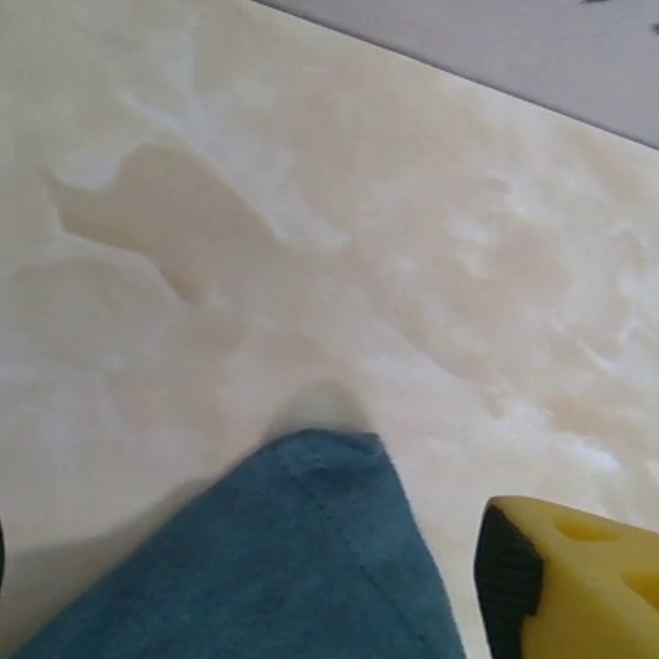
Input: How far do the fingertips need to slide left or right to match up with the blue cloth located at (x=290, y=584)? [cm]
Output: 1 cm to the right
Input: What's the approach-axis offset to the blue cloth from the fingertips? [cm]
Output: 2 cm
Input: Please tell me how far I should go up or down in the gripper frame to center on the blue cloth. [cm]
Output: 3 cm down
